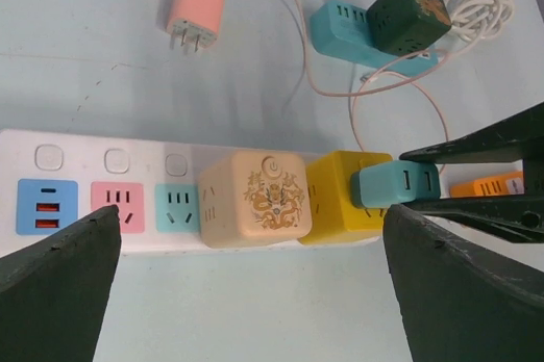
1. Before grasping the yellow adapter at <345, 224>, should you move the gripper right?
yes
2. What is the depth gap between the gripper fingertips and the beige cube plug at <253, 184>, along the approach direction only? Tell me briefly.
Approx. 8.5 centimeters.
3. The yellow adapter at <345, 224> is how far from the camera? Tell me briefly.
Roughly 30.5 centimeters from the viewpoint.
